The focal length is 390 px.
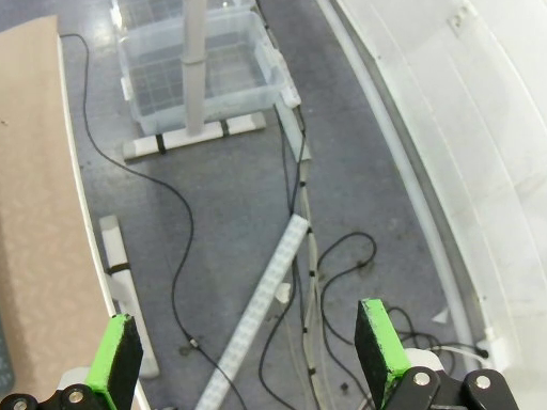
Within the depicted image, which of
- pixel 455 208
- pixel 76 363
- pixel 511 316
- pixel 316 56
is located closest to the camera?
pixel 76 363

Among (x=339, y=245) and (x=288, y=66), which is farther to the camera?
(x=288, y=66)

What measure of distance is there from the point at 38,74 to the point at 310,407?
3.843 ft

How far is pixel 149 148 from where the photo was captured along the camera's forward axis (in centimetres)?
126.6

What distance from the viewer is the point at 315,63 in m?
1.528

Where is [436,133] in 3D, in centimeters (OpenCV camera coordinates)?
(57.4, -25.3, 127.7)

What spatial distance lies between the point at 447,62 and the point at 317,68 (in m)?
0.564

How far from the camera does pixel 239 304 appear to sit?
47.11 inches

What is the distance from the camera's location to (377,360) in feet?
0.346

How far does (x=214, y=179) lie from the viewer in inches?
51.31

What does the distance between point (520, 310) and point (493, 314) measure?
147 millimetres

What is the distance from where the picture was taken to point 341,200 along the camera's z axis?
4.466 ft

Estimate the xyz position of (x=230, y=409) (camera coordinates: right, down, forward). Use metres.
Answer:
(-0.134, 0.639, 1.095)

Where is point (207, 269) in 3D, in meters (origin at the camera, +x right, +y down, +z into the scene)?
(-0.209, 0.205, 1.213)

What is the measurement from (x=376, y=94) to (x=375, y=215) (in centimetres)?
51.0

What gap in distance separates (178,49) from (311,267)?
95.1 cm

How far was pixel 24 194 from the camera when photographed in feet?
1.040

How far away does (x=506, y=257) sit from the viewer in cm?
107.8

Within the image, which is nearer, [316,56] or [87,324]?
[87,324]

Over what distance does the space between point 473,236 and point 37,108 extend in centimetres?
129.4

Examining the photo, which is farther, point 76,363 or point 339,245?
point 339,245

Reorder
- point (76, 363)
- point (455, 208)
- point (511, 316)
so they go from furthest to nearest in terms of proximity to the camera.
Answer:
point (455, 208) > point (511, 316) > point (76, 363)

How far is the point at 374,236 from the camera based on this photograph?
52.81 inches
